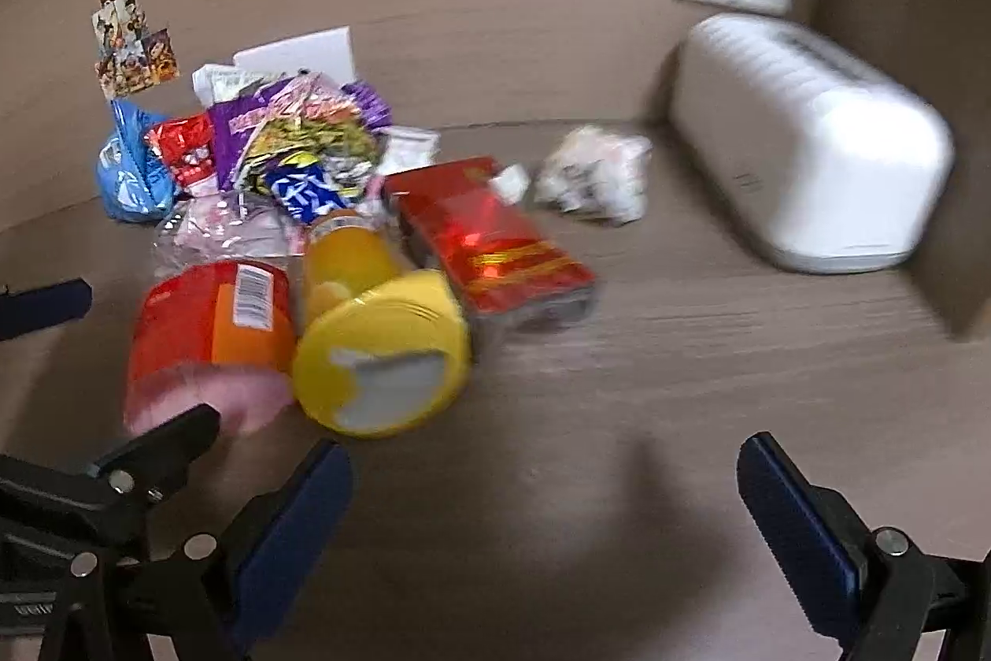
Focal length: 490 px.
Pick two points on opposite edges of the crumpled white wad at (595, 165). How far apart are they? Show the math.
Real span: about 4.6 cm
Edge pixels: (584, 218), (604, 128)
Span in pixels = sqrt((604 - 584)^2 + (218 - 128)^2) = 92 px
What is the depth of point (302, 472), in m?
0.09
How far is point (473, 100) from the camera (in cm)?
30.4
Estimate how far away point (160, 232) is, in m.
0.24
